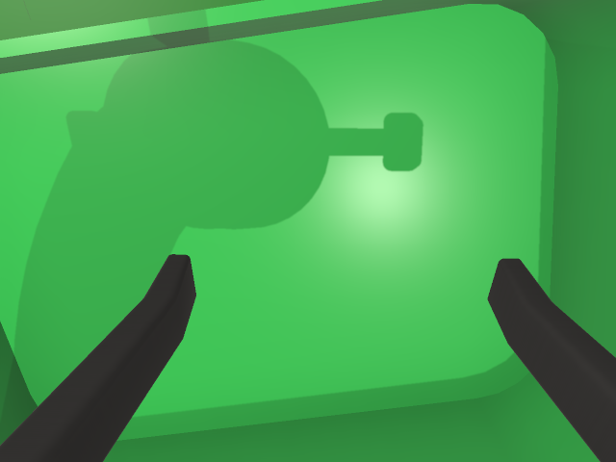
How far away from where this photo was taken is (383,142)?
0.212 metres

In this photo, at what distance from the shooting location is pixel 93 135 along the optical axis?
0.688 feet

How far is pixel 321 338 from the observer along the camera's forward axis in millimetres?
246

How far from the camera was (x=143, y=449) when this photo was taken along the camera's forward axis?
25.8 cm

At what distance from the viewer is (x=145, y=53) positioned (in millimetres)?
198

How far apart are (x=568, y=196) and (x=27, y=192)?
24.4 cm

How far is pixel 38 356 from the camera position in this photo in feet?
0.815

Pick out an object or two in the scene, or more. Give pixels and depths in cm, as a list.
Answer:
- bin [313, 219]: 22.4 cm

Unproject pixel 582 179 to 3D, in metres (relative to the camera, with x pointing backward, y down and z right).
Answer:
(-0.195, -0.021, 0.113)

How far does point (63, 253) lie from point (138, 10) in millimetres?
118

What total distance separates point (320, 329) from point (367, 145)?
0.317ft

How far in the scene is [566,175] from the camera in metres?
0.207

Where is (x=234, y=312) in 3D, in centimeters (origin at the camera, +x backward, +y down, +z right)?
(-24.0, 4.1, -3.7)

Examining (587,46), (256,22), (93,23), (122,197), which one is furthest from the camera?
(122,197)

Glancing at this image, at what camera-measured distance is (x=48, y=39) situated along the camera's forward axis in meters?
0.130

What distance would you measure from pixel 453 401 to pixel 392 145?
0.146 meters

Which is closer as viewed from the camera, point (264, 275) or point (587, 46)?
point (587, 46)

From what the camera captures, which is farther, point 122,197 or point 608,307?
point 122,197
